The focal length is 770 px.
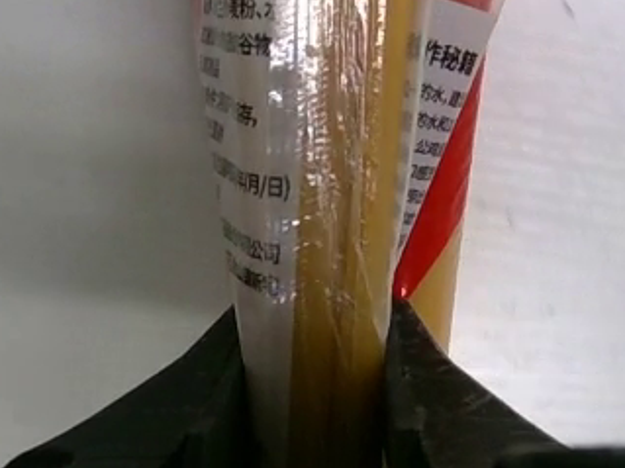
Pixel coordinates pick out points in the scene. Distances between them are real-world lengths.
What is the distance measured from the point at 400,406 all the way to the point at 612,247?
10.5 centimetres

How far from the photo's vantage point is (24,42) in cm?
16.5

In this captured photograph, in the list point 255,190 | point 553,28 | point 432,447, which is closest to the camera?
point 432,447

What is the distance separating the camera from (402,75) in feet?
0.311

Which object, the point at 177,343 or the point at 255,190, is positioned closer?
the point at 255,190

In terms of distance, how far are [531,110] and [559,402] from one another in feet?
0.237

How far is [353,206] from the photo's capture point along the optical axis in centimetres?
9.6

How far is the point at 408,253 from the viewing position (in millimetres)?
139

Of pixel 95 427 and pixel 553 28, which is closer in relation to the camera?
pixel 95 427

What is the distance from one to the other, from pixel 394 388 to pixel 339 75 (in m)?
0.040

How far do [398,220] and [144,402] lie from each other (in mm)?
40

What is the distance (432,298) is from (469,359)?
3.7 centimetres

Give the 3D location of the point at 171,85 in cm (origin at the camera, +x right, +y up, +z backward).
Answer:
(-3.0, 3.2, -16.7)

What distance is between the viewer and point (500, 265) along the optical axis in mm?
177

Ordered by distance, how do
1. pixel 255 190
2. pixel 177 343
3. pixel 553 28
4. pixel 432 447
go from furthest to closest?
pixel 177 343
pixel 553 28
pixel 255 190
pixel 432 447

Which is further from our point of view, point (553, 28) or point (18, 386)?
point (18, 386)

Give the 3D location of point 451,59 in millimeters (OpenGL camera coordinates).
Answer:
(22, 28, -121)

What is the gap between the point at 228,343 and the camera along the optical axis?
4.56 inches

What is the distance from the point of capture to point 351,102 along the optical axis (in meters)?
0.092

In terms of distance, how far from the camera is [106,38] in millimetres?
165

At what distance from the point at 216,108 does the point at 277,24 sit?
0.014 metres

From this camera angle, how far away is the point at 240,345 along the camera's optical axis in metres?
0.114

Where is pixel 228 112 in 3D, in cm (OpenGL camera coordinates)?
(-1.0, 1.5, -9.5)
